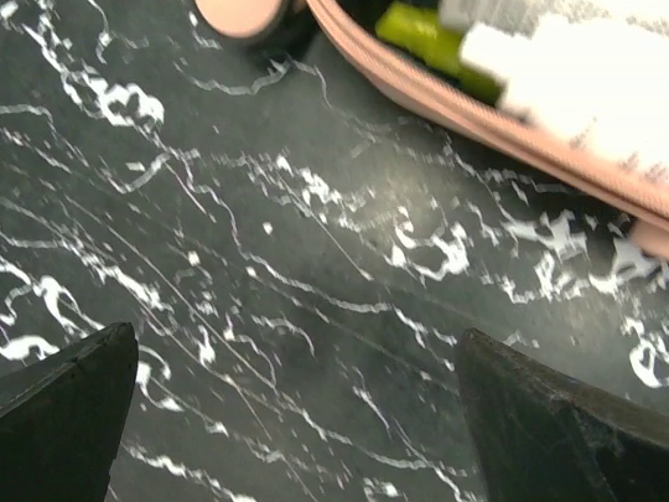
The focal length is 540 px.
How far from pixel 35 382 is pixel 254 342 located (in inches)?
8.40

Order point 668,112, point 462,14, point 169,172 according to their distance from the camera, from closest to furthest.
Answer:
1. point 668,112
2. point 462,14
3. point 169,172

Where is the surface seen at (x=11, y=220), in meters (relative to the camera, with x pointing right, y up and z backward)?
(-0.206, 0.020, -0.330)

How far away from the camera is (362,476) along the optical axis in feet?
0.984

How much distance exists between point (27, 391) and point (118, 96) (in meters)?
0.262

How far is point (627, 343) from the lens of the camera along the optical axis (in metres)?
0.274

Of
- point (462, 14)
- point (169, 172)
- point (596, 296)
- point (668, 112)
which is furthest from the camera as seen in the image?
point (169, 172)

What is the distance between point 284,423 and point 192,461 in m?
0.065

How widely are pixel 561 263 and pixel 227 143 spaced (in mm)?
190

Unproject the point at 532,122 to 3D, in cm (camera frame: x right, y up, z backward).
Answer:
(6.5, 4.2, -18.2)

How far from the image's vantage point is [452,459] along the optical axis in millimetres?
291

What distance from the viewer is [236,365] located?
30.9cm

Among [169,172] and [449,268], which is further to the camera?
[169,172]

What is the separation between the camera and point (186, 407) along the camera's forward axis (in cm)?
31.6

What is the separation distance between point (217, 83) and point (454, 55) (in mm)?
139

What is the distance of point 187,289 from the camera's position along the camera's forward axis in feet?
1.023

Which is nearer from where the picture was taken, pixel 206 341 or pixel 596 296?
pixel 596 296

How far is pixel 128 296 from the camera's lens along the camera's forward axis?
31.9 centimetres

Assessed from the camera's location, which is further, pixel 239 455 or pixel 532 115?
pixel 239 455

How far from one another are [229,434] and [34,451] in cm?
23.6

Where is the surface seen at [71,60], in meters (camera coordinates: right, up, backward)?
(-0.159, 0.115, -0.317)

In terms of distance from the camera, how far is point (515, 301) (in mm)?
282

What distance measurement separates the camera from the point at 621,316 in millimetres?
274
